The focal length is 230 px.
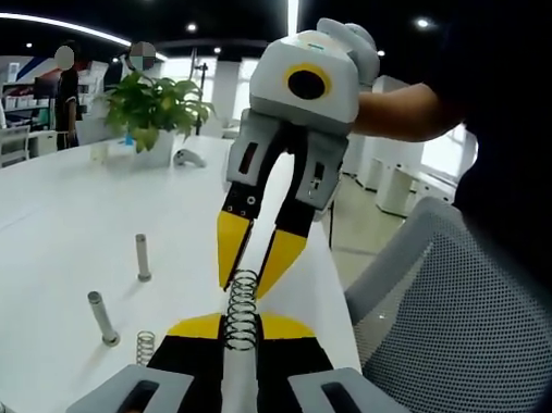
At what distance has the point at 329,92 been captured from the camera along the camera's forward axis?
0.414 feet

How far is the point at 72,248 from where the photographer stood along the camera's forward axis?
0.735ft

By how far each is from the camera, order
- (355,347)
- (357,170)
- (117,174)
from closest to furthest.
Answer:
(355,347)
(117,174)
(357,170)

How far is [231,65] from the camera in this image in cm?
452.5

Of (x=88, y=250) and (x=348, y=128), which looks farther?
(x=88, y=250)

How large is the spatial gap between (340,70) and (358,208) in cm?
354.4

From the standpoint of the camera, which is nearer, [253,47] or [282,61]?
[282,61]

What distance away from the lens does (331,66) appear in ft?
0.37

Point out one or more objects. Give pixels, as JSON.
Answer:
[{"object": "spring", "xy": [244, 307]}]

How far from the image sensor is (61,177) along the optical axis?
1.476ft

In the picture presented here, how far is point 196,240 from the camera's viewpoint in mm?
328

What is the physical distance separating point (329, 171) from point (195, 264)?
0.21 metres

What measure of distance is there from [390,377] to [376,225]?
2.97 m

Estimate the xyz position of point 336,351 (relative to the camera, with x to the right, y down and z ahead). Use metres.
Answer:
(0.063, 0.139, 0.185)

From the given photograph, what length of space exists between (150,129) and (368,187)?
459.1 cm

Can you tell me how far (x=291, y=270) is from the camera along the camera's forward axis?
305mm

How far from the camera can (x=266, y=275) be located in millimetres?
134

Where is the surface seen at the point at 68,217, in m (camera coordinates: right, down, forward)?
(-0.367, 0.021, 0.286)
